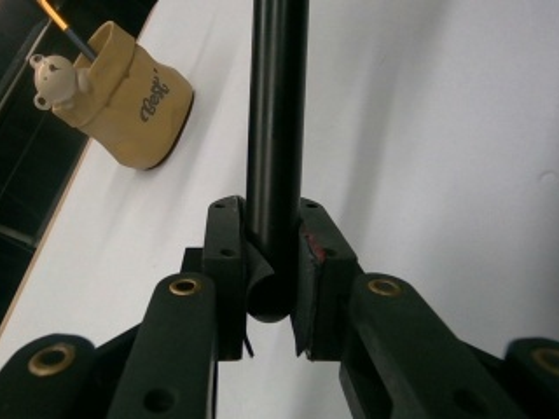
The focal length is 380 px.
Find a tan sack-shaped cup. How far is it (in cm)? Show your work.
Location: (128, 109)
Opposite edges: (96, 139), (155, 61)
Apparent size = sqrt((155 - 96)**2 + (139 - 61)**2) = 98 px
Real size ~ 7.0 cm
Distance = focal length * real size / apparent size = 380 * 7.0 / 98 = 27.1 cm
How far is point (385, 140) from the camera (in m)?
0.15
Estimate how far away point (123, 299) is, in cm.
24.5
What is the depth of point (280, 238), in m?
0.09
